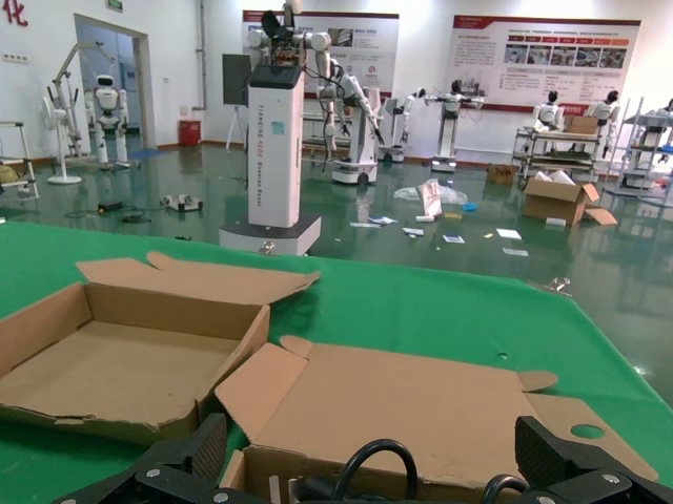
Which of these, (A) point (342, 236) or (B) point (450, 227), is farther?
(B) point (450, 227)

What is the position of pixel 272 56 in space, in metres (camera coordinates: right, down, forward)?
(-0.404, -1.219, 2.514)

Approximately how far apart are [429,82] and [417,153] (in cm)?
112.7

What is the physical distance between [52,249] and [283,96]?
1.937m

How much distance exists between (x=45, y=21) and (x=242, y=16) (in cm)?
273.8

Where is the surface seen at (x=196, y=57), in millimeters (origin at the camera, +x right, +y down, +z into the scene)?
(-2377, -3294, 6813)

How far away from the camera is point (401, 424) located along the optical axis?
34.6cm

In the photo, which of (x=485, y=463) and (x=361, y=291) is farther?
(x=361, y=291)

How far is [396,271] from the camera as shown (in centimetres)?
76.2

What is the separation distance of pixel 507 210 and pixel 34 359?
4977mm

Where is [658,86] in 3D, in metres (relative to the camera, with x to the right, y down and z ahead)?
(4.668, -2.454, 5.943)

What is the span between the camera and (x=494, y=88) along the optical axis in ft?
21.069

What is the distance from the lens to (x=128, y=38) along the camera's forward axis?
602.6 centimetres

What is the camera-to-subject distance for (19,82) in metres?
4.804

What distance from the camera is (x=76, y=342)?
0.480 metres

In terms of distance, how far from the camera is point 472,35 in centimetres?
628.3

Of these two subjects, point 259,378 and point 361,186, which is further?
point 361,186

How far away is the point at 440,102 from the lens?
6.569 m

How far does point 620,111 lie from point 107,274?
740.1 cm

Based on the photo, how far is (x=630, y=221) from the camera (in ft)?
15.273

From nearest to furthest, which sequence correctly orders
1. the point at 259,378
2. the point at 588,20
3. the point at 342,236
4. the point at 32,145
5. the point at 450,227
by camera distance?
1. the point at 259,378
2. the point at 342,236
3. the point at 450,227
4. the point at 32,145
5. the point at 588,20

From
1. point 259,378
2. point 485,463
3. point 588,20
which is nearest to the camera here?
point 485,463

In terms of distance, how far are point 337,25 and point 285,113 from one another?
4944mm
